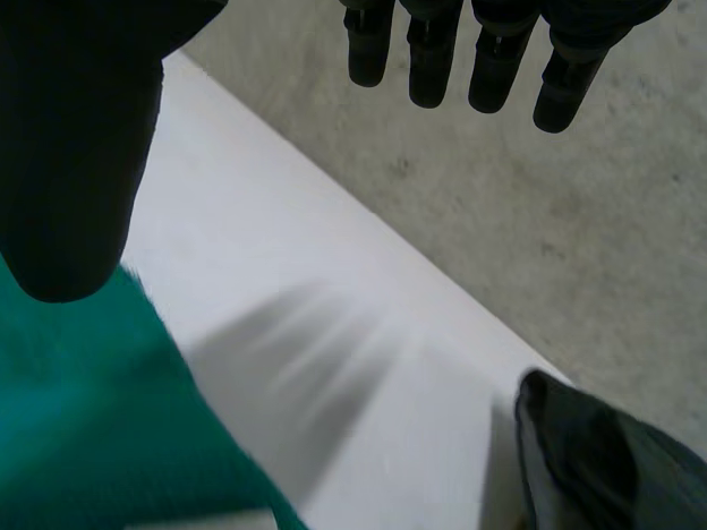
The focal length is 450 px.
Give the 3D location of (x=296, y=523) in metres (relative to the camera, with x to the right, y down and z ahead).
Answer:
(-0.022, 0.101, 0.173)

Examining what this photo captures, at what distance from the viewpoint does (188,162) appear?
1.272ft

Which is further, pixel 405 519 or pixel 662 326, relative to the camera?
pixel 662 326

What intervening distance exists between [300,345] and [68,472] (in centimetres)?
14.9

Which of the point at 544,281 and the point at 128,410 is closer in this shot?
the point at 128,410

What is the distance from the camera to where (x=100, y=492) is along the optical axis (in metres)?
0.15

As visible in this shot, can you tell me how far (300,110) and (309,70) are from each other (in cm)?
5.2

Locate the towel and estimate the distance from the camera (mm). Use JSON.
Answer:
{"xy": [69, 427], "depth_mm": 155}

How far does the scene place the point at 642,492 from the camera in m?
0.16

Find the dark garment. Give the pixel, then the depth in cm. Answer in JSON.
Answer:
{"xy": [602, 470], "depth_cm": 23.3}

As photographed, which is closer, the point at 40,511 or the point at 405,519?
the point at 40,511

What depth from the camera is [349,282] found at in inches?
15.35

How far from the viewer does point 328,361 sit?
0.28 metres

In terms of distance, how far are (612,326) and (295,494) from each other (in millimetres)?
475

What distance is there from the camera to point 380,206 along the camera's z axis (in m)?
0.60

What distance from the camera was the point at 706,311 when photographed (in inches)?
19.49

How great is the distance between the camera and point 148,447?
0.16 metres

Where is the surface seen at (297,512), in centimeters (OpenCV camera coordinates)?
(-2.4, 10.6, 19.1)

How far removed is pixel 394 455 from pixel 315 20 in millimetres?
533
